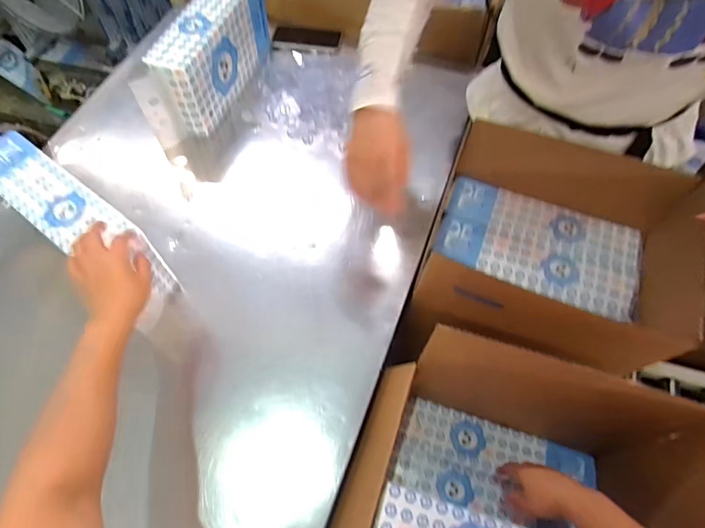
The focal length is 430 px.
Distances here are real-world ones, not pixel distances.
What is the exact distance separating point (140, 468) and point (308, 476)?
232mm

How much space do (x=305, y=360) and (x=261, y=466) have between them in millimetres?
160

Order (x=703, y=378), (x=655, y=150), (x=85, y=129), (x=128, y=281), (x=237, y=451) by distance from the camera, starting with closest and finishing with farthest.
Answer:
1. (x=128, y=281)
2. (x=237, y=451)
3. (x=655, y=150)
4. (x=85, y=129)
5. (x=703, y=378)

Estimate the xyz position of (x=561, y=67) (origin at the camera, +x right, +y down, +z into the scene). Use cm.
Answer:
(28.7, -27.2, 63.6)

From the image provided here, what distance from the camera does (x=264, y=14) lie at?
948mm

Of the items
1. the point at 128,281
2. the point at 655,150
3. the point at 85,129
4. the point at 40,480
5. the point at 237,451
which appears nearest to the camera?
the point at 40,480

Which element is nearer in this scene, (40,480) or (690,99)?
(40,480)

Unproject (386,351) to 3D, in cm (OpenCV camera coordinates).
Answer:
(5.0, 13.7, 65.3)

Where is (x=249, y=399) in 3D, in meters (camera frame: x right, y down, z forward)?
(-0.156, 0.204, 0.616)

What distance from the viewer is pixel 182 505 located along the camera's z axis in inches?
21.38

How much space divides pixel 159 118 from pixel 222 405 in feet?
1.85

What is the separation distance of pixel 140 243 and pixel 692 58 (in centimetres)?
72.2

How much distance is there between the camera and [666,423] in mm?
573

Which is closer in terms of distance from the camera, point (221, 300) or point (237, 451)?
point (237, 451)

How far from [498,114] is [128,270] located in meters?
0.64

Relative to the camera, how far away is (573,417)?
2.323ft

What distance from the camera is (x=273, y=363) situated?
2.111 ft

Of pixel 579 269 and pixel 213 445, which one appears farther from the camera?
pixel 579 269

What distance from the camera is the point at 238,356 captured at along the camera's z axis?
0.65 meters

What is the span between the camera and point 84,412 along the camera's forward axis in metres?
0.36

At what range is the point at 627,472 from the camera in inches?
25.79

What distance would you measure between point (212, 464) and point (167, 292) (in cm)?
28.1

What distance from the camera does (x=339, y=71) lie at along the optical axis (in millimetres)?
965
